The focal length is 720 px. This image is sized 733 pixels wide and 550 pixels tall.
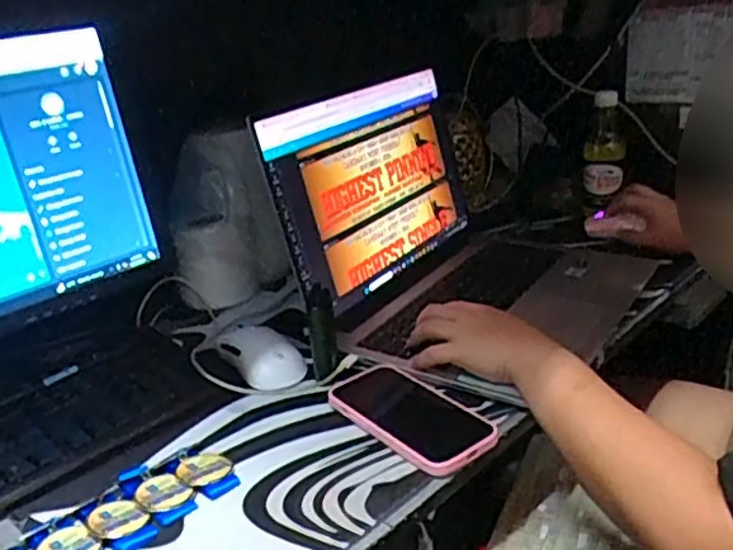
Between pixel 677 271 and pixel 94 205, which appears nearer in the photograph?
pixel 94 205

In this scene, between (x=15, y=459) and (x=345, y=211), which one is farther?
(x=345, y=211)

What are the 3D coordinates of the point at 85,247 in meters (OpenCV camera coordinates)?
(-0.276, -0.027, 0.707)

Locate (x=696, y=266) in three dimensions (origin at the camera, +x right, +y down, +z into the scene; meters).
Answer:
(0.387, -0.010, 0.842)

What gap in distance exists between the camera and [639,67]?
106.7cm

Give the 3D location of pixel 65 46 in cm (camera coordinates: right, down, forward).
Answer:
(-30.6, -23.3, 73.1)

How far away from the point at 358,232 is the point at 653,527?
437 millimetres

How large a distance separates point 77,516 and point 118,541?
0.162ft

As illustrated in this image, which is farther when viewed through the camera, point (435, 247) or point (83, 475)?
point (435, 247)

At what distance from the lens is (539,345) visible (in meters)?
0.62

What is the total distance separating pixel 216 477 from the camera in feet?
1.85

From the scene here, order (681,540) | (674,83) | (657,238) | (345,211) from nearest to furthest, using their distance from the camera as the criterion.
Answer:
(681,540), (345,211), (657,238), (674,83)

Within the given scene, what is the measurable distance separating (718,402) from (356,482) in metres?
0.51

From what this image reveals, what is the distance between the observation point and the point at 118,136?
735 mm

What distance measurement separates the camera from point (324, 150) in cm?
77.3

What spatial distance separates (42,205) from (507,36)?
76.4 cm

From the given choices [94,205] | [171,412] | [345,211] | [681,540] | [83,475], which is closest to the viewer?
[681,540]

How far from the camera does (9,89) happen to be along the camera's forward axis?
2.173 feet

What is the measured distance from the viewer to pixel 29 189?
67.6 cm

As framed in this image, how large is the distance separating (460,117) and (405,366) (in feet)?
2.05

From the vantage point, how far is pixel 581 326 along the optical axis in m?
0.81

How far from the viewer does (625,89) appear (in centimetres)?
112.1

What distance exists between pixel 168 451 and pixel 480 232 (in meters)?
0.58
